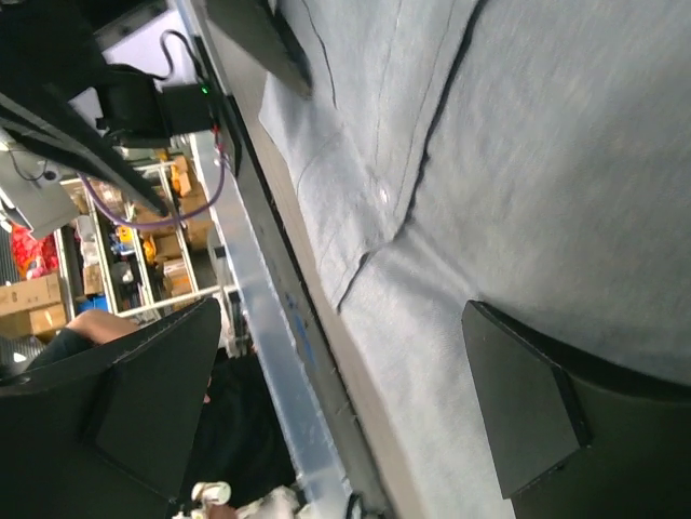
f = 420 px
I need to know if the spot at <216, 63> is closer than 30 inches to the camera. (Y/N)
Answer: Y.
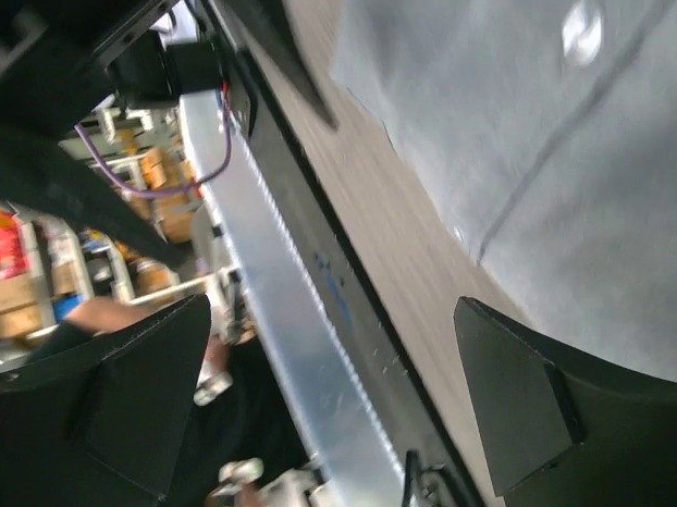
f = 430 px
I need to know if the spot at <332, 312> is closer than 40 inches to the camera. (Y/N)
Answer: Y.
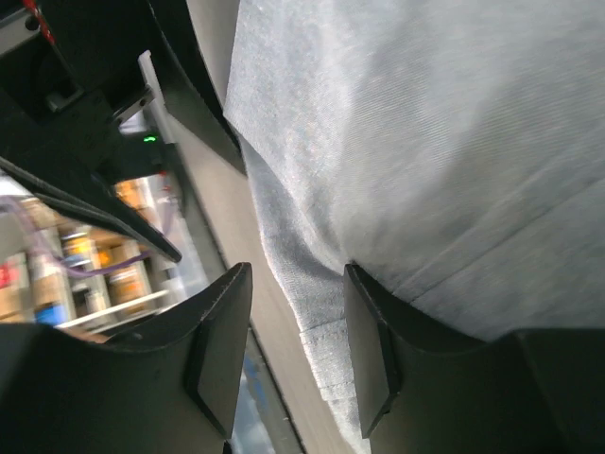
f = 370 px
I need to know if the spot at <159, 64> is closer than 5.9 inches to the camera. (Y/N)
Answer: N.
